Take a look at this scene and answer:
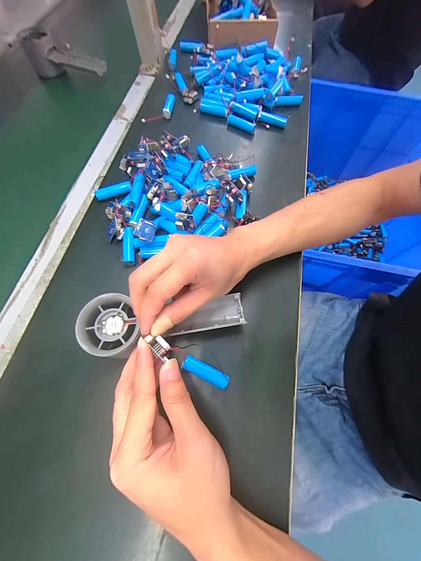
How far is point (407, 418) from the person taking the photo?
0.280 metres

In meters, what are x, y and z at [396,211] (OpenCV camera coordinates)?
(0.242, -0.091, 0.290)

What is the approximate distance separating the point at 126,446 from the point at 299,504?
380 mm

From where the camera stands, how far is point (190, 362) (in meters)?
0.233

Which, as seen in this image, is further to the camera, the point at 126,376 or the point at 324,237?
the point at 324,237

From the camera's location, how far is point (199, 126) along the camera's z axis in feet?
1.358

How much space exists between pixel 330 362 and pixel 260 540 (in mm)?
321

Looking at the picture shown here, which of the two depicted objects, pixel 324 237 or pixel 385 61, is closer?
pixel 324 237

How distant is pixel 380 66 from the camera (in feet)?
2.266

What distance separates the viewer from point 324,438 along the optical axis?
1.246 feet

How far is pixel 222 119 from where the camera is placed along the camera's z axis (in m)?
0.393

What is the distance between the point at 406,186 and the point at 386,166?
672 mm

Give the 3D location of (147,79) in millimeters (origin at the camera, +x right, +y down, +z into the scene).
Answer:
(-124, -397, 440)

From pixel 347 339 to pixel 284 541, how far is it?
0.328 metres

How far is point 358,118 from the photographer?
2.177ft

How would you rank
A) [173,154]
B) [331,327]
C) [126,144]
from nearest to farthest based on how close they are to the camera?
[173,154]
[126,144]
[331,327]

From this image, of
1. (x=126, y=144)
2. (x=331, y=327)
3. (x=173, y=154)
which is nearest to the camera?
(x=173, y=154)

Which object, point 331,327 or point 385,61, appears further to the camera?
point 385,61

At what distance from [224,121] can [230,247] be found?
0.305m

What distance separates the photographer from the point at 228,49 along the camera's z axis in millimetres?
422

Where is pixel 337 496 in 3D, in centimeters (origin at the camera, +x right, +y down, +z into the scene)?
(20.0, 33.9, 36.2)

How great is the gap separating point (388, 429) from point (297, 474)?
0.163 m

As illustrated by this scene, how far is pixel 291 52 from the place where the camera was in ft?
1.472
